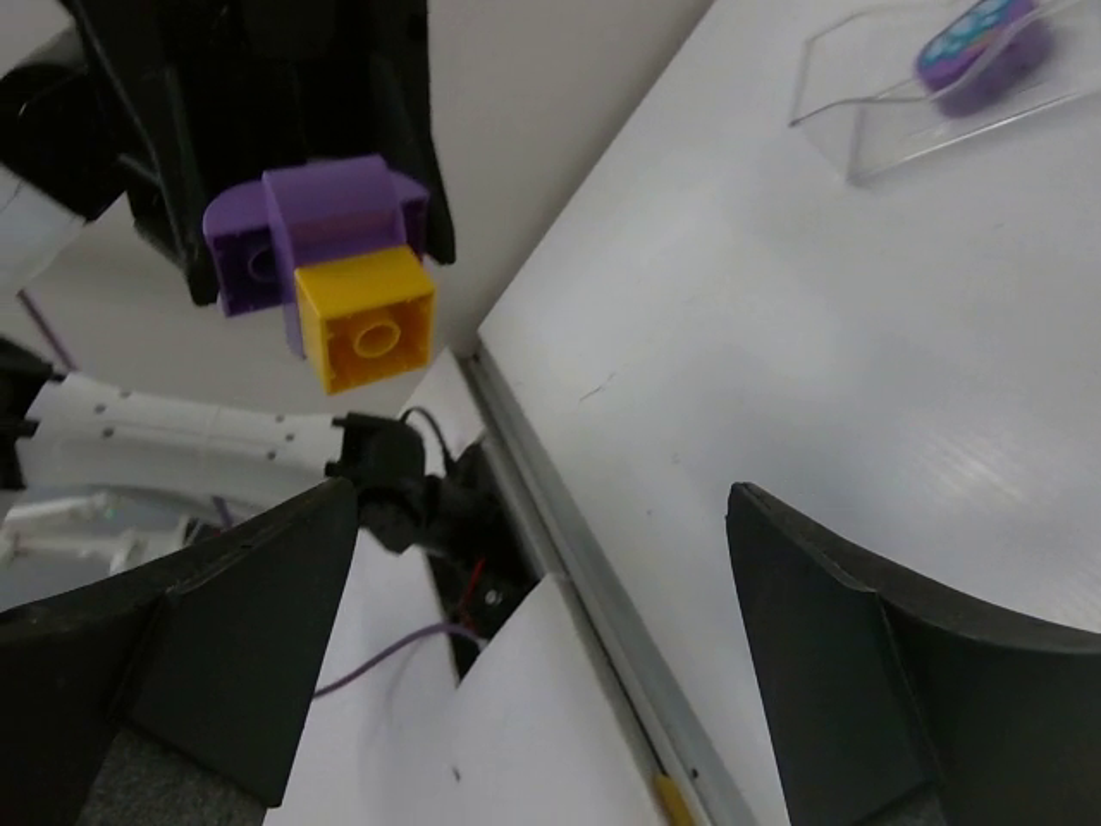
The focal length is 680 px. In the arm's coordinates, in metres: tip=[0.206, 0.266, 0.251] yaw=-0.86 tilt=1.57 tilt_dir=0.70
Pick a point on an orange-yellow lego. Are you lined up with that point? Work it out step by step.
Orange-yellow lego: at (365, 319)
Going straight down, the gripper lands at: (971, 713)
Error right in the picture: about -0.026 m
Error up in the picture: about 0.049 m
Picture right, in the arm's axes = (cos(yaw), sin(yaw)) = (cos(-0.86), sin(-0.86)) = (0.652, -0.758)
Picture up, in the arm's axes = (-sin(yaw), cos(yaw)) = (0.758, 0.652)
Move = error right * picture right + error up * picture up = -0.026 * (0.652, -0.758) + 0.049 * (0.758, 0.652) = (0.020, 0.052) m
Goal = tip + move = (0.206, 0.266) + (0.020, 0.052) = (0.226, 0.318) m
Length of the move = sqrt(0.020^2 + 0.052^2) = 0.056 m
Lined up (within 0.02 m)? 0.056 >= 0.02, so no
